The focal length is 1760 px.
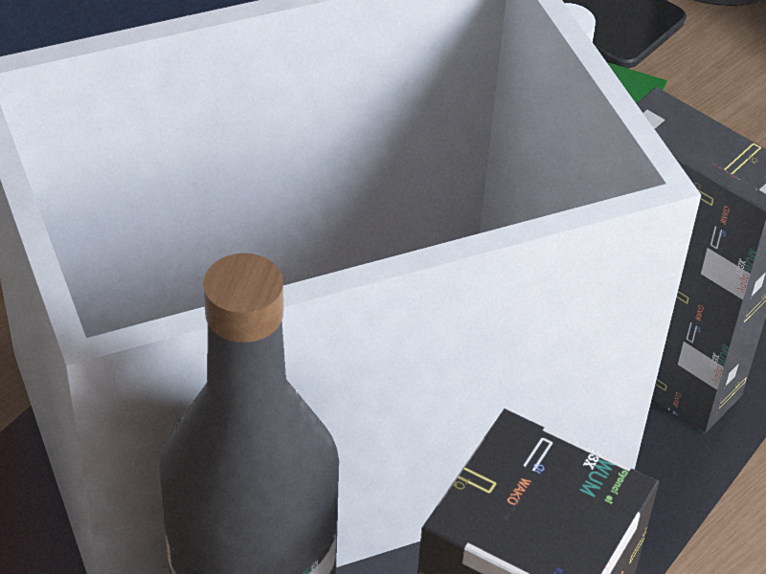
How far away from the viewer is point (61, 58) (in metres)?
0.860

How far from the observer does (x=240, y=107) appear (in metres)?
0.928

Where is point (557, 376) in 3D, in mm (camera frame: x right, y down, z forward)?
(87, 45, 877)

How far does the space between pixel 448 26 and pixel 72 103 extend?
20.6 centimetres

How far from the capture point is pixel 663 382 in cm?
99.5

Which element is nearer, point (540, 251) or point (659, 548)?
point (540, 251)

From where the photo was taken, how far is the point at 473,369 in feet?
2.773

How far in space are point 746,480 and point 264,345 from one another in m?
0.405

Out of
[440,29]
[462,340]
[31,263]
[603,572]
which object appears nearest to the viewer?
[603,572]

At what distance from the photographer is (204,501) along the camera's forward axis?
715 millimetres

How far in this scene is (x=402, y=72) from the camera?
0.954 meters

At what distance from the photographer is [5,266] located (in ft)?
2.989

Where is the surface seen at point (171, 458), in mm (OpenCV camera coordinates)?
(-87, 71, 728)

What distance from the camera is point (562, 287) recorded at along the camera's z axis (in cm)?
82.4

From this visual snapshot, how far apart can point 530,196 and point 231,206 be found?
16.7 cm

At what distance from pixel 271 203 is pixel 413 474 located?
0.190m

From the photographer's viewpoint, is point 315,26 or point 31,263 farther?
point 315,26

